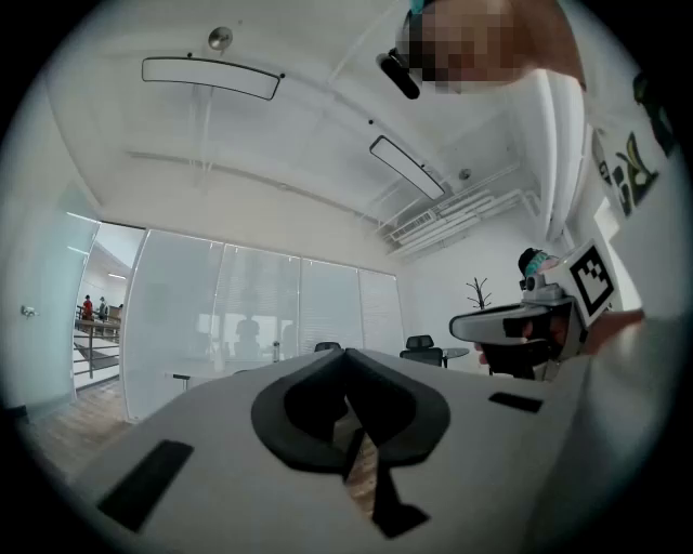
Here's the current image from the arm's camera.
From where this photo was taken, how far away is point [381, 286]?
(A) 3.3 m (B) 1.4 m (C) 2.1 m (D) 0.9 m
(A)
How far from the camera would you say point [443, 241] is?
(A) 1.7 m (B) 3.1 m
(B)
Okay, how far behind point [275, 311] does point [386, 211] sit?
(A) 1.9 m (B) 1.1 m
(B)
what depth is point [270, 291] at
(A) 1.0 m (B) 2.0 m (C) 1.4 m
(B)
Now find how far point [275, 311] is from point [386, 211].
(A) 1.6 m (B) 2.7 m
(B)
